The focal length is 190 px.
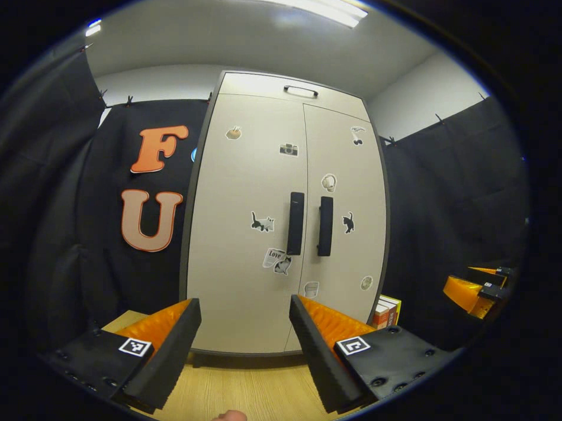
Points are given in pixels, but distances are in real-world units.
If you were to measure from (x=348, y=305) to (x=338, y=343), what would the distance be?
50.7 cm

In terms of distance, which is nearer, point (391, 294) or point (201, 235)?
point (201, 235)

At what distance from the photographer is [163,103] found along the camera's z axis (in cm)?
86.4

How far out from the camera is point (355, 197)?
20.97 inches

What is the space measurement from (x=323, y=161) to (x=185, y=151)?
0.70 meters

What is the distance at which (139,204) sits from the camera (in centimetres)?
71.2

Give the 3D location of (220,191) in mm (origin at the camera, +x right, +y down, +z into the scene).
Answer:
(-142, -52, 426)

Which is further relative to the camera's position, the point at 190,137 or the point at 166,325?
the point at 190,137

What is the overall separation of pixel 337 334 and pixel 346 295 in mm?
471

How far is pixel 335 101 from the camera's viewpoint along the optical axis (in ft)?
1.89

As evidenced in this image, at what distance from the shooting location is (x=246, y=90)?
50.2 centimetres

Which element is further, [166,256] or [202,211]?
[166,256]

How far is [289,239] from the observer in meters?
0.44

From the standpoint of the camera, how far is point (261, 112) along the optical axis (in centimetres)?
48.8

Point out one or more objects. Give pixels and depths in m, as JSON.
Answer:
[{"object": "small box", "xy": [386, 312], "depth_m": 0.391}, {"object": "shoe cabinet", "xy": [281, 222], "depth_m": 0.456}]

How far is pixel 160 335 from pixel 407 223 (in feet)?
4.25

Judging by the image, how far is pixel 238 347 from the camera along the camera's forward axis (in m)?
0.38

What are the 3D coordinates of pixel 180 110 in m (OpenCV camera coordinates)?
(-0.566, -0.697, 0.875)
